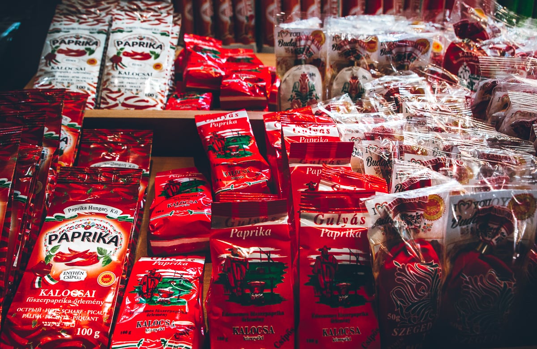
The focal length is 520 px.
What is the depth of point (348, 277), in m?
0.46
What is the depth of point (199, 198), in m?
0.60
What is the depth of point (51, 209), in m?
0.56
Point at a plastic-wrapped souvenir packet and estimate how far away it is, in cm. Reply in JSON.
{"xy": [299, 62], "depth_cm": 70.6}
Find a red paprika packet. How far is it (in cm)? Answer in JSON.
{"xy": [21, 209], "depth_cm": 52.2}
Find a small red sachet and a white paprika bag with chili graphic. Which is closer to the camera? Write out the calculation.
Small red sachet: at (250, 276), depth ~ 46.0 cm
White paprika bag with chili graphic: at (137, 61), depth ~ 79.0 cm
Comparison: 46.0 < 79.0
Closer: small red sachet
